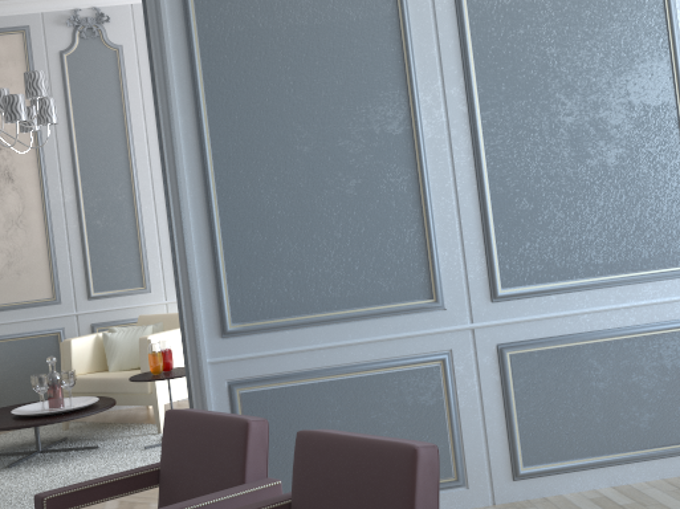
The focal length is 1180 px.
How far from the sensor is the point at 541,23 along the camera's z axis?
4.37 meters

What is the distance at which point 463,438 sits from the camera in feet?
14.3

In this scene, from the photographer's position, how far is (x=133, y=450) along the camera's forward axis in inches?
246

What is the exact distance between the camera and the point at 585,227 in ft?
14.5

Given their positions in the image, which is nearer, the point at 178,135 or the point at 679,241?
the point at 178,135

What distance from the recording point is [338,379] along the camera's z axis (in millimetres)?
4296

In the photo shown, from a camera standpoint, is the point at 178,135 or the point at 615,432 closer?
the point at 178,135

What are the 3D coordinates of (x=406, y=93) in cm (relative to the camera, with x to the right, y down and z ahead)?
(24, -59, 431)

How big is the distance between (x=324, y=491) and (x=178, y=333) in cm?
415

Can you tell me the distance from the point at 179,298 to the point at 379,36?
121 centimetres

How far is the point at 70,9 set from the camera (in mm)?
7670

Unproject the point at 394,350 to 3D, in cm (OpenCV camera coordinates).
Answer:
(20, 35, 433)

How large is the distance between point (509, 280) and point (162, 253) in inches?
152

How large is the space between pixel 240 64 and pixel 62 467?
2719 millimetres

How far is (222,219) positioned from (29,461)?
105 inches

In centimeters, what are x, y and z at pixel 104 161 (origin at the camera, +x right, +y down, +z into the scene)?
(-156, -62, 773)

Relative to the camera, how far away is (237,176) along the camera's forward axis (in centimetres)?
423

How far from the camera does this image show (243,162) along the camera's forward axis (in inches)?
167

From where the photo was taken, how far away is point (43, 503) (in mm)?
3245

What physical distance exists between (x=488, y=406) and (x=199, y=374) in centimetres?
107
